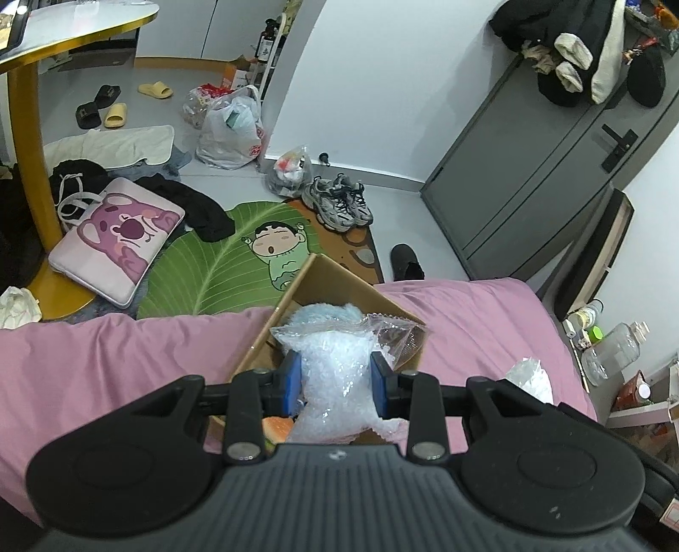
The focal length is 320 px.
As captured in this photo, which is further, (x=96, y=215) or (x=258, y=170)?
(x=258, y=170)

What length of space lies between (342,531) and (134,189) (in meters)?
1.01

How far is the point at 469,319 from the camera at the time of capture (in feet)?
1.62

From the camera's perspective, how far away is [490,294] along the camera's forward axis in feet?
1.84

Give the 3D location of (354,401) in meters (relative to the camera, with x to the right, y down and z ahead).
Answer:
(0.008, 0.055, 0.140)

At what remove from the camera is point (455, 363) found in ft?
1.42

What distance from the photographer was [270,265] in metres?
0.96

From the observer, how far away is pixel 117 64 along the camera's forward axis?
1.33 m

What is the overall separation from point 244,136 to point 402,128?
67.4 cm

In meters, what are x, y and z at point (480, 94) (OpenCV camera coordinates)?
(0.660, -0.866, 1.145)

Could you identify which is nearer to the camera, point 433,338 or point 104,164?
point 433,338

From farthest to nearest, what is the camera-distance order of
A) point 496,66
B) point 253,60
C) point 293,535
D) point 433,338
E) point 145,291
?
1. point 253,60
2. point 496,66
3. point 145,291
4. point 433,338
5. point 293,535

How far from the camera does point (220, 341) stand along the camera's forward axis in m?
0.32

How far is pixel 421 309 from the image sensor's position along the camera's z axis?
1.522 feet

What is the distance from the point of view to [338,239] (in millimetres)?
1154

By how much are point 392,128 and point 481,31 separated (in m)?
0.60

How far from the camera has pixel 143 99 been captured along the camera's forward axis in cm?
119.3

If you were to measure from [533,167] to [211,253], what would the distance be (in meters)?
1.25

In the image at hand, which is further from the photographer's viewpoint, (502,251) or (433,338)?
(502,251)

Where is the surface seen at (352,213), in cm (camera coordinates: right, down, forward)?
(6.3, -26.3, 116.3)

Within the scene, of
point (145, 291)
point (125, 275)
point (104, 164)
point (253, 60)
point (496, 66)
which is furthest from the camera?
point (253, 60)

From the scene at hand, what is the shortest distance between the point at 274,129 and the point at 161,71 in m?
1.16

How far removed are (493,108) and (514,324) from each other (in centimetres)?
114.6
